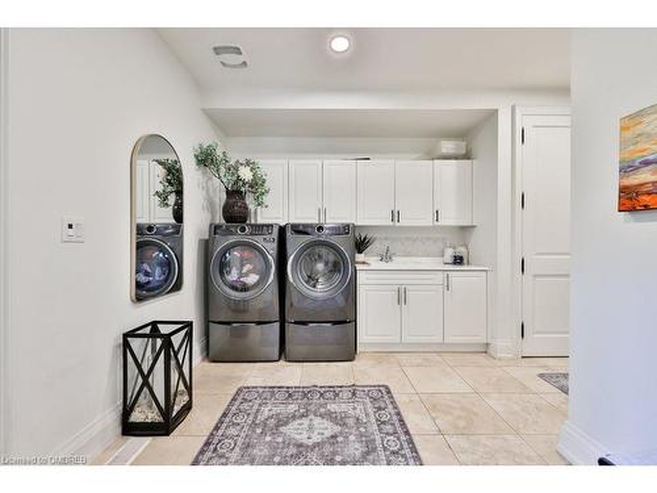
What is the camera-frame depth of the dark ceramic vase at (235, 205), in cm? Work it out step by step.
Edge pixels: (235, 190), (235, 223)
Actual span across the view ≈ 32.4 cm
Span in pixels = 223 − 190 = 33 px
Focal length ≈ 330 px
Distance from the camera = focal length × actual span ÷ span in pixels = 330 × 32.4 ÷ 33 = 324.0 cm
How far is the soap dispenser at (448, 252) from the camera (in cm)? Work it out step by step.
Edge pixels: (449, 243), (447, 264)
Actual span across the view ≈ 23.0 cm
Span in pixels = √((449 − 447)² + (264 − 243)²) = 21 px
Distance from the camera = focal length × actual span ÷ span in pixels = 330 × 23.0 ÷ 21 = 361.4 cm
